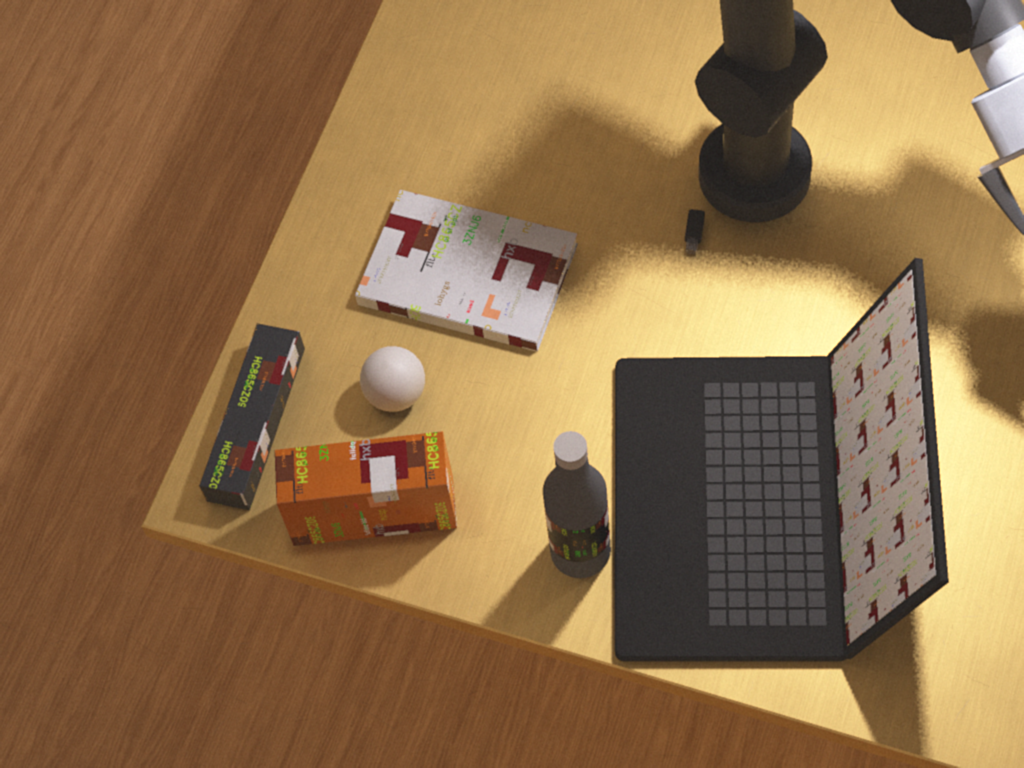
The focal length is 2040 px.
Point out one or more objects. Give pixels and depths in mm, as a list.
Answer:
- box (252, 417): 2061 mm
- plug (694, 230): 2161 mm

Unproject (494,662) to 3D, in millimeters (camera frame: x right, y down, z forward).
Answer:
(-24, 375, 2745)

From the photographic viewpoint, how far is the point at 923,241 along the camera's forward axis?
215.0 centimetres

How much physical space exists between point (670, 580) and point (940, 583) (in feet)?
1.002

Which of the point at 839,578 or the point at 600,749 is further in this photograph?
the point at 600,749

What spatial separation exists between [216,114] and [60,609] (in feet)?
2.776

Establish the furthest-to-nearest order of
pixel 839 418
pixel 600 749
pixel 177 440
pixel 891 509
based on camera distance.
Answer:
pixel 177 440 > pixel 600 749 > pixel 839 418 > pixel 891 509

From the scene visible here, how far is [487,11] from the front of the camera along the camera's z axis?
2334mm

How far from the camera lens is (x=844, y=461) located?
6.545 feet

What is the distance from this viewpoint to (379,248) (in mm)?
2168

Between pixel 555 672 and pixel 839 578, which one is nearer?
pixel 839 578

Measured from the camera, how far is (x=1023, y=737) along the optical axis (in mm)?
1890

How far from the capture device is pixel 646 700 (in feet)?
8.875

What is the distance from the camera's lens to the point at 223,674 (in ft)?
9.067

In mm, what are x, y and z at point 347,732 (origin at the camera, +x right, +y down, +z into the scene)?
(-219, 464, 2713)

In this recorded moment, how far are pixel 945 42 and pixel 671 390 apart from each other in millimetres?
540

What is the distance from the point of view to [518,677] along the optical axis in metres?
2.733

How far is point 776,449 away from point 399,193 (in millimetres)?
500
